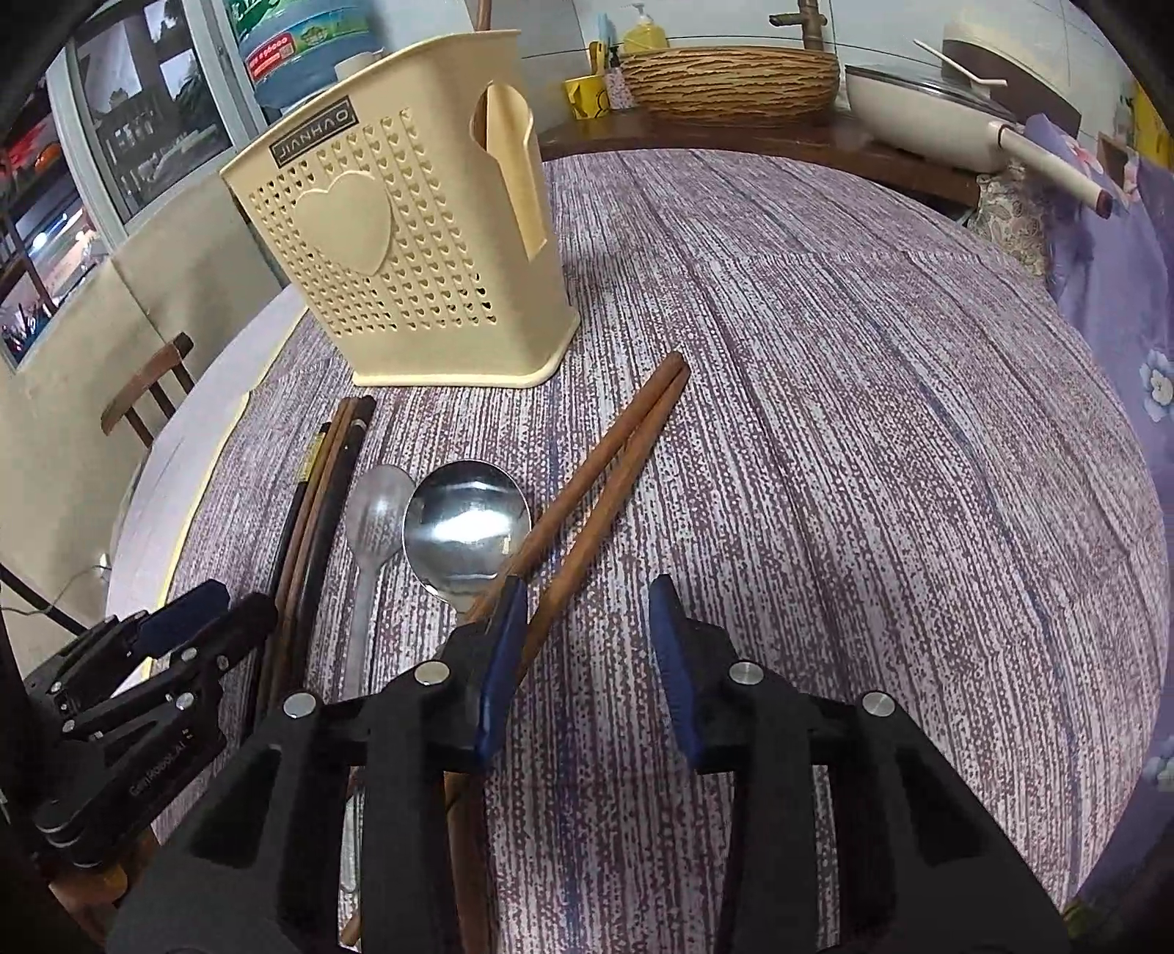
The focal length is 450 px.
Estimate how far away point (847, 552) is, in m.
0.127
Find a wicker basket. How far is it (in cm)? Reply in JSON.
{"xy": [687, 91], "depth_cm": 47.4}
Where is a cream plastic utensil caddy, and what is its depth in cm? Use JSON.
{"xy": [417, 243], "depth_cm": 15.2}
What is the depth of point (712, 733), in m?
0.062
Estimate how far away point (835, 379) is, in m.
0.173
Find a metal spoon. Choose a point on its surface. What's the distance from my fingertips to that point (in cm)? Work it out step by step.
Where the fingertips would meet: at (592, 598), depth ~ 12.9 cm
Metal spoon: at (467, 518), depth ~ 14.1 cm
Ahead = object depth - fingertip depth = 14.1 - 12.9 = 1.2 cm
Right of the fingertips ~ -4.0 cm
Down from the fingertips ~ -2.2 cm
Straight-line distance = sqrt(ahead**2 + right**2 + down**2) = sqrt(1.2**2 + (-4.0)**2 + (-2.2)**2) = 4.7 cm
